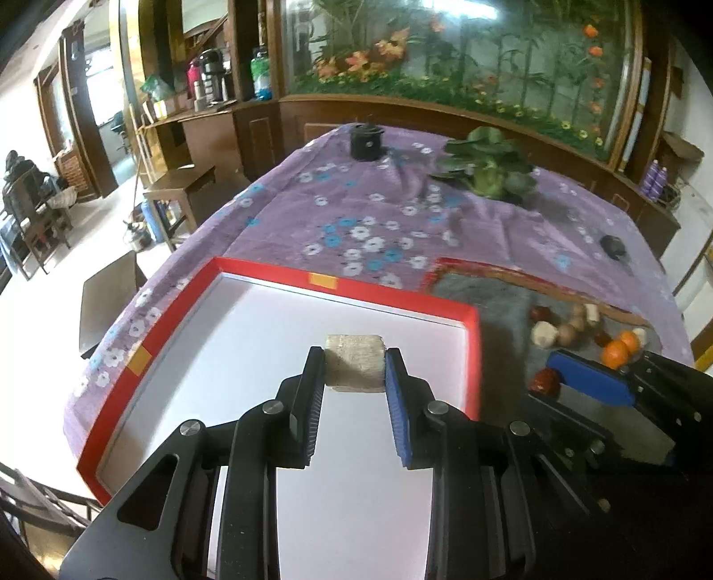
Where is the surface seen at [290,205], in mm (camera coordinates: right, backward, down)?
(-89, -370, -123)

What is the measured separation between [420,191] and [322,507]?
416 mm

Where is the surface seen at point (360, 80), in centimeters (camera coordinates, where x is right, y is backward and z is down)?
(3.6, -102.4, -100.4)

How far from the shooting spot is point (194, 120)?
1.121 meters

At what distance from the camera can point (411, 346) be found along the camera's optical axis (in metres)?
0.217

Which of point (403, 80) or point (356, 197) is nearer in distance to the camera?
point (356, 197)

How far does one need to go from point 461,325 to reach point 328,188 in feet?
0.949

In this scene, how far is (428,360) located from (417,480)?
0.310 ft

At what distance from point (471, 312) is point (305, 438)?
0.180 metres

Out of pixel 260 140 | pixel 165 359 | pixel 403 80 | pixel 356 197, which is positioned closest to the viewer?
pixel 165 359

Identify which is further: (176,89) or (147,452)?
(176,89)

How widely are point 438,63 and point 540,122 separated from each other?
56.4 cm

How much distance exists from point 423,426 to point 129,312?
30.9 cm

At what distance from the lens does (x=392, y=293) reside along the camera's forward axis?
0.231 metres

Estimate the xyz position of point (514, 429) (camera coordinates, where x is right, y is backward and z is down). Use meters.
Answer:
(0.048, -0.064, 0.041)

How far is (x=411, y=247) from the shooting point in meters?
0.312

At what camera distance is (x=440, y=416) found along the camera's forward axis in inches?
2.93

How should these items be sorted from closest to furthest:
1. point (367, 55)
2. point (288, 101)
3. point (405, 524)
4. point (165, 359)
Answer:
1. point (405, 524)
2. point (165, 359)
3. point (367, 55)
4. point (288, 101)

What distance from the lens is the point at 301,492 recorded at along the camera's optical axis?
0.452 feet

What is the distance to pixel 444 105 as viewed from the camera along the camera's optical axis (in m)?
1.011

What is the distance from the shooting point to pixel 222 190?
4.017 ft

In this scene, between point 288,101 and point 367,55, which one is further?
point 288,101

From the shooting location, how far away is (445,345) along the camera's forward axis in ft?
0.712
